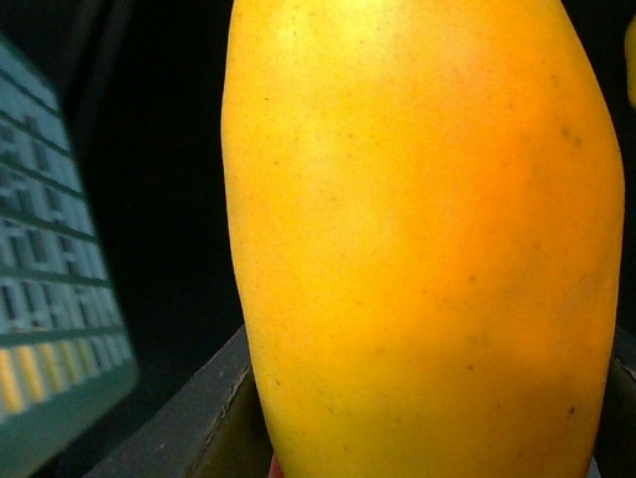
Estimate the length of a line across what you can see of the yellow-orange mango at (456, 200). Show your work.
Actual span ~ 5.7 cm
Edges: (227, 200), (624, 200)
Span in pixels = 624 - 227 = 397 px
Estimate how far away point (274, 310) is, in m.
0.065
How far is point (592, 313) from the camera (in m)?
0.067
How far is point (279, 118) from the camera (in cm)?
6.2
